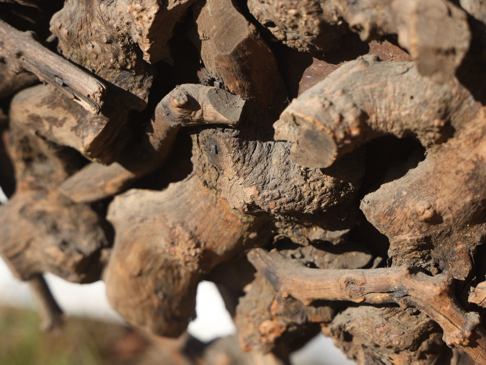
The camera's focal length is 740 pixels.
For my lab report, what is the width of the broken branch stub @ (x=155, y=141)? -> Approximately 0.029 m
